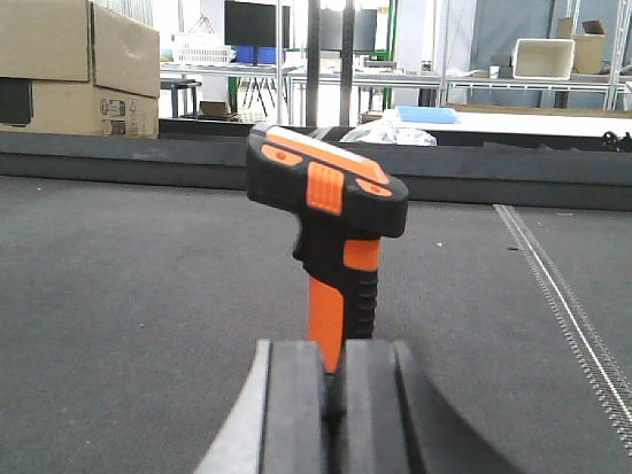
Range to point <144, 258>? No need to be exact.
26in.
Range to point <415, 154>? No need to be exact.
35in.
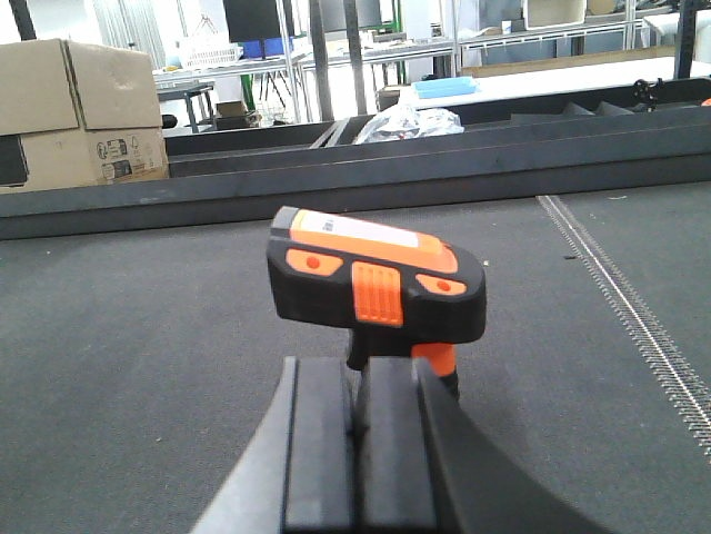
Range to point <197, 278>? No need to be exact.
27in.
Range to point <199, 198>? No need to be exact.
34in.
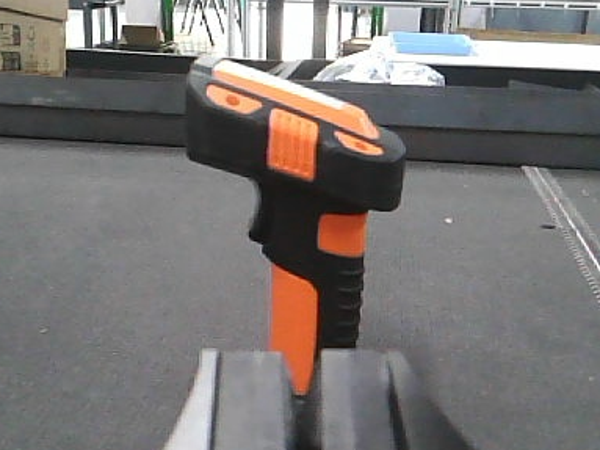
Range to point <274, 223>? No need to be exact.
14in.
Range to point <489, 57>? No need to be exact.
86in.
